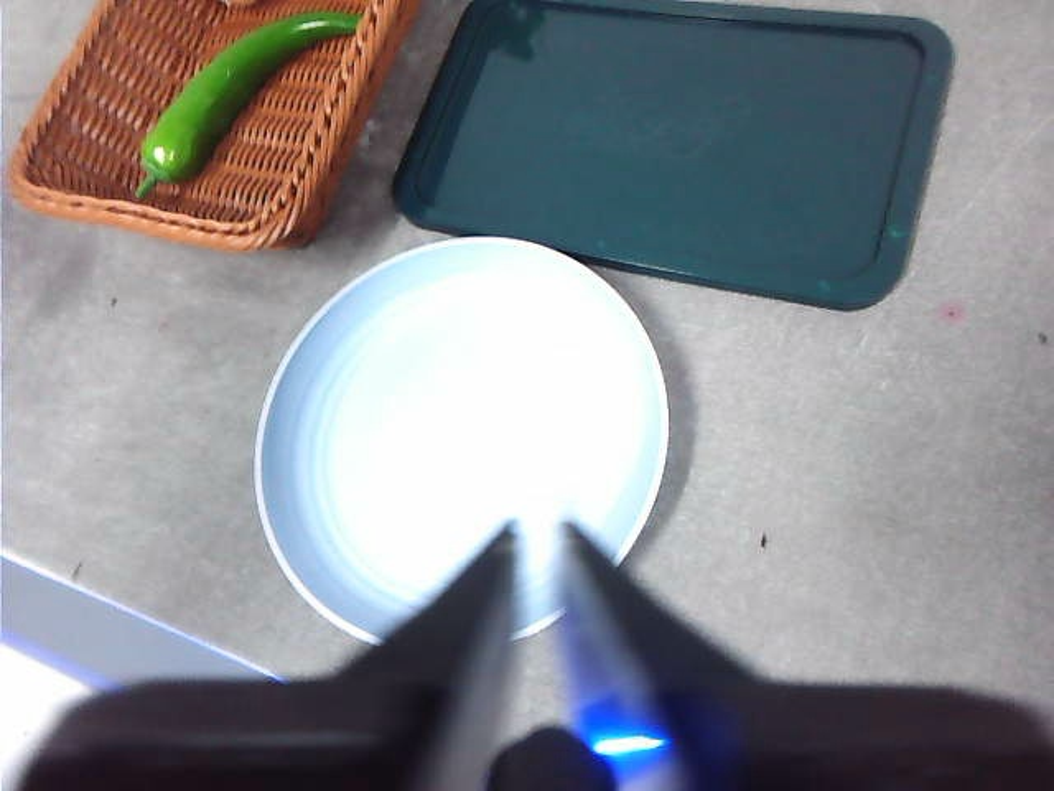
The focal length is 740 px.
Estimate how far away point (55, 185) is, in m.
0.417
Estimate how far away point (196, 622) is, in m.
0.368
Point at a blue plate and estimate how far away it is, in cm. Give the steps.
Pixel: (463, 429)
Edge pixels: (256, 443), (670, 434)
Size in the image = √((670 - 256)² + (443 - 434)²) = 414 px
True size ≈ 19.6 cm
Distance = focal length · true size / size in the image = 740 · 19.6 / 414 = 35.0 cm
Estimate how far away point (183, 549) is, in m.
0.382
